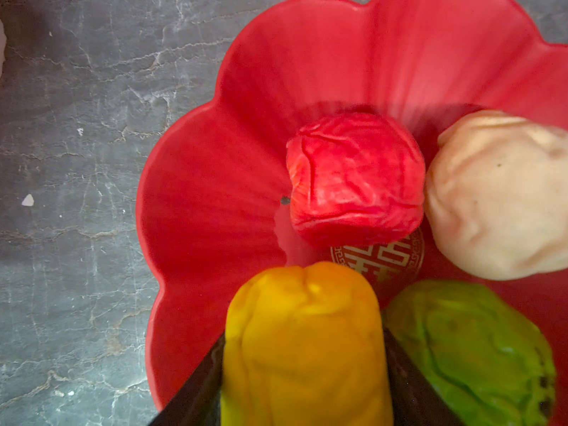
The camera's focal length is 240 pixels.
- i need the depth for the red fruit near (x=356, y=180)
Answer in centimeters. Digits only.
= 9.5
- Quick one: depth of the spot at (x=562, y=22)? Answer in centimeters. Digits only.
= 14.7
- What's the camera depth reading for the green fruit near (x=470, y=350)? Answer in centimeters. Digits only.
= 8.7
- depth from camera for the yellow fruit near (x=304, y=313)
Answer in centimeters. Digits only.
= 7.2
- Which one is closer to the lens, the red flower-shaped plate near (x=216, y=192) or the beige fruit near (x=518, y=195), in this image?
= beige fruit
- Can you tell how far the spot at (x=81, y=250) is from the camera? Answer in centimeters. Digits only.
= 17.9
